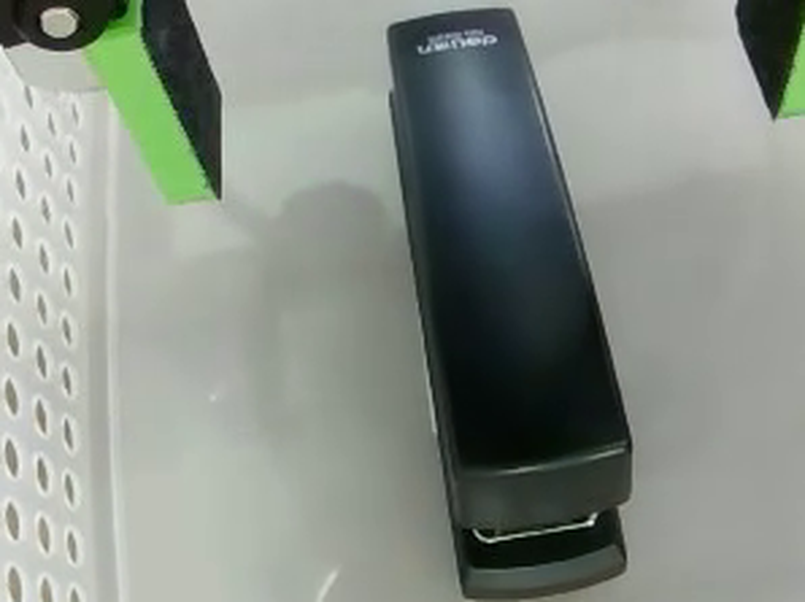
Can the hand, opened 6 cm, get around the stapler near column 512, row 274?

Yes

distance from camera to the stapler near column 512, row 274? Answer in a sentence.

That's 16.1 cm.

